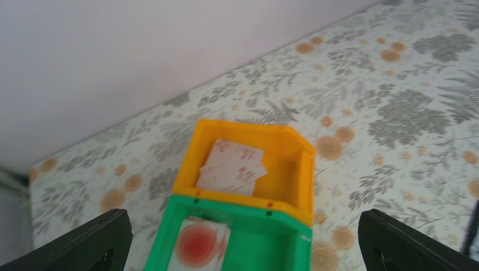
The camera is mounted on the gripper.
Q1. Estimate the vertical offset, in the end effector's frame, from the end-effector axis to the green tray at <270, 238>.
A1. down 19.9 centimetres

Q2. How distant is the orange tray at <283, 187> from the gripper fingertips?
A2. 29.1 centimetres

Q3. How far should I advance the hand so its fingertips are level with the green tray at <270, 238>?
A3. 17.2 centimetres

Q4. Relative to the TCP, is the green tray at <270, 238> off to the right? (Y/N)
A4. Y

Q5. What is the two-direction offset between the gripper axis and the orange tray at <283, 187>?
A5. right 6.1 centimetres, down 16.0 centimetres

